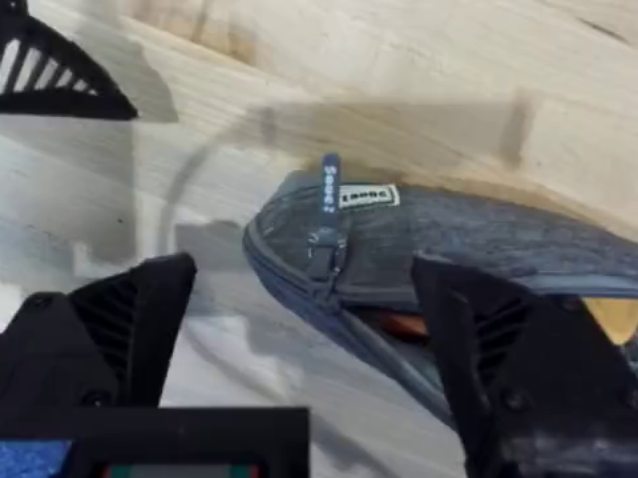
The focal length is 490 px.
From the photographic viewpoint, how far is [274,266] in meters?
0.23

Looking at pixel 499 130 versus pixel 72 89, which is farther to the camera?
pixel 499 130

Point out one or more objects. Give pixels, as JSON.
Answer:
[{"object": "blue-grey bag", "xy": [495, 252]}]

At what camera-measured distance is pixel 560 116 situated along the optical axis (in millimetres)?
283

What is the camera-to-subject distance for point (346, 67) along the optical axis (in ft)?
0.91

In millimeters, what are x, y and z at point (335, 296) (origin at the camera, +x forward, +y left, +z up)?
(220, -7, -26)

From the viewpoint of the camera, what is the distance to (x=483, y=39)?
10.82 inches

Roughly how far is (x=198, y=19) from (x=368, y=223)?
152 millimetres

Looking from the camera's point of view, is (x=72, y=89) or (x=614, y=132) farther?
(x=614, y=132)

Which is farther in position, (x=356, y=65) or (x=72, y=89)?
(x=356, y=65)

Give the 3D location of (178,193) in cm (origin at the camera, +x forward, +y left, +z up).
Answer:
(28.7, 8.4, 2.7)

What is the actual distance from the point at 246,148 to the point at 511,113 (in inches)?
6.05

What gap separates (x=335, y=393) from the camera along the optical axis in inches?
12.25

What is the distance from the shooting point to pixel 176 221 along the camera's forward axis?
29.0 cm

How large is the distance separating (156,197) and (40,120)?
0.08m

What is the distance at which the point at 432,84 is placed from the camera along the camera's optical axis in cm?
27.9

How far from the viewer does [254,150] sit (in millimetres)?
284

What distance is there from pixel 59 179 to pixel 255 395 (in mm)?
180
